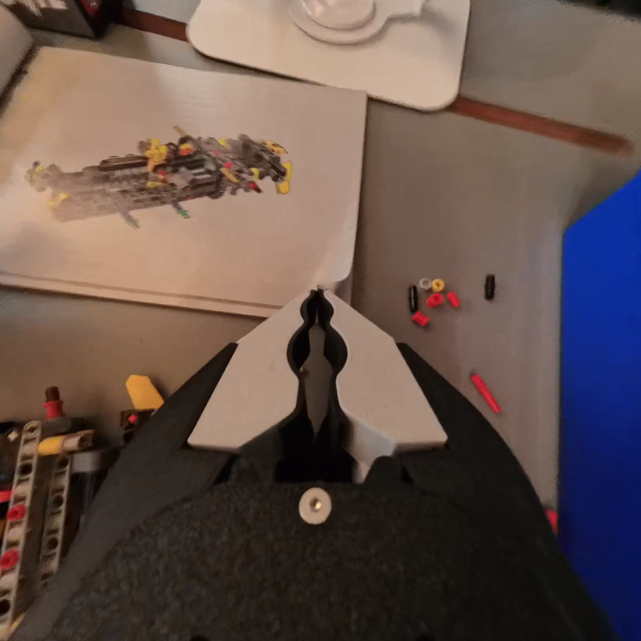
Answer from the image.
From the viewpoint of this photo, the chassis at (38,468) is 117 mm away.
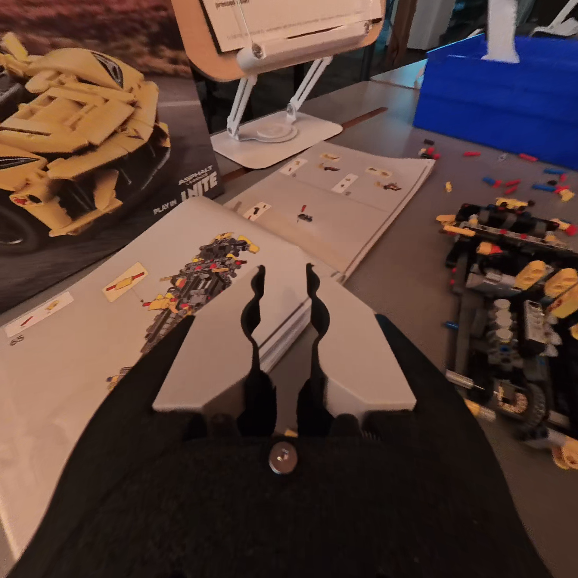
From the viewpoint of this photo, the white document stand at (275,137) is 430 mm away.
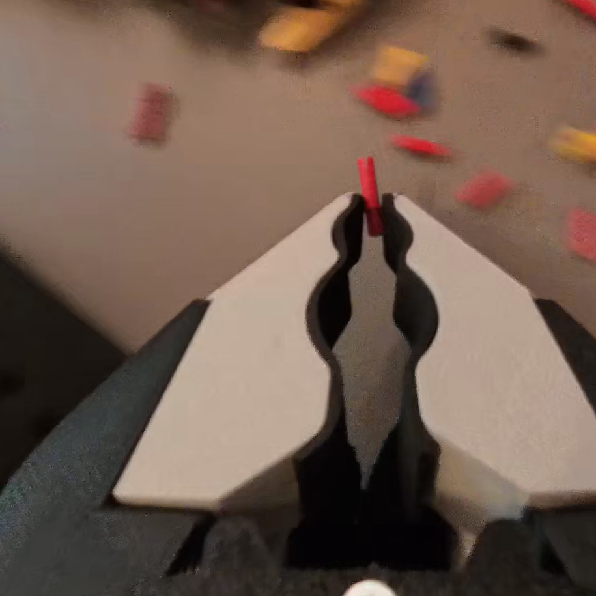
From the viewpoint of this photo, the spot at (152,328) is 194 mm away.
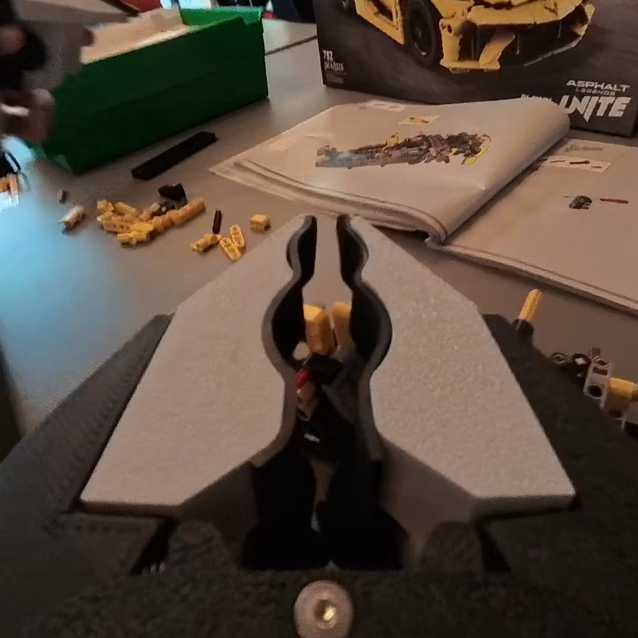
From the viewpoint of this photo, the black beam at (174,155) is 503 mm away.
